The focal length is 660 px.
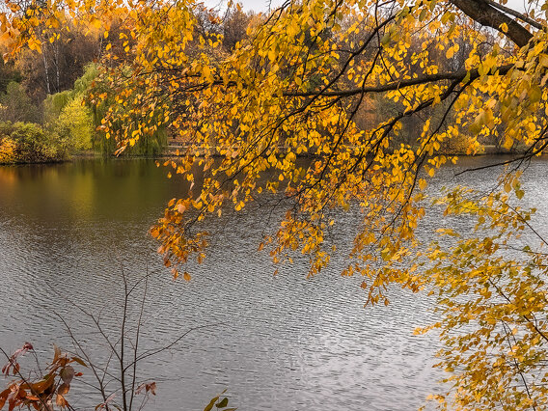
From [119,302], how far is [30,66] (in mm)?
53338

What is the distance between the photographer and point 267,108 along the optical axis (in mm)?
6104

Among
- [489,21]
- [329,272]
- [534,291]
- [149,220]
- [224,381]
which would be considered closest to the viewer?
[489,21]

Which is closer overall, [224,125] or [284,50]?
[284,50]

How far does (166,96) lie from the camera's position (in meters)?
6.46

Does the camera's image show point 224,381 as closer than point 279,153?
No

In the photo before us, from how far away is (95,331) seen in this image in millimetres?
13263

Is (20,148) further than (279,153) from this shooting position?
Yes

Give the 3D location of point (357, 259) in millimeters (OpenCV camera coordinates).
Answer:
(1021, 655, 7914)

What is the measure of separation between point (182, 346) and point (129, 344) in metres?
1.29

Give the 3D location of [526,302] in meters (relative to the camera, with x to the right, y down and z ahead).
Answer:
(2.23, 0.86, 5.61)

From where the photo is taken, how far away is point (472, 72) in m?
5.02

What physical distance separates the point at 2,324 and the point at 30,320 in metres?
0.52

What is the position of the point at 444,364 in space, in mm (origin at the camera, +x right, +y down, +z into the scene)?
(1790, 1667, 6695)

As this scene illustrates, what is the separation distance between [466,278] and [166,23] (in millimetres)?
3627

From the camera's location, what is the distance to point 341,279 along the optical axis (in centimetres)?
1716

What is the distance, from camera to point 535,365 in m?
5.95

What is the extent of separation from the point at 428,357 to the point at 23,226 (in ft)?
58.3

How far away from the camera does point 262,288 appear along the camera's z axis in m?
16.5

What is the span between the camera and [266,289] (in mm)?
16388

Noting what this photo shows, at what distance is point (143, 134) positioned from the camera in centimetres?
694

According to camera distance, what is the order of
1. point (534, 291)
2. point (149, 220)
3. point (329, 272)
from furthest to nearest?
point (149, 220) → point (329, 272) → point (534, 291)

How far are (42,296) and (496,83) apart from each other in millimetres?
14287
